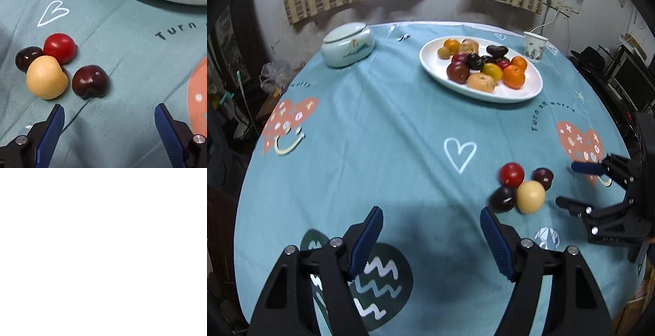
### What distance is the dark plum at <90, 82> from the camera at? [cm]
13.6 cm

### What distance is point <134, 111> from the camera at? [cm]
14.2 cm

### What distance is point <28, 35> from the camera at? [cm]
18.9 cm

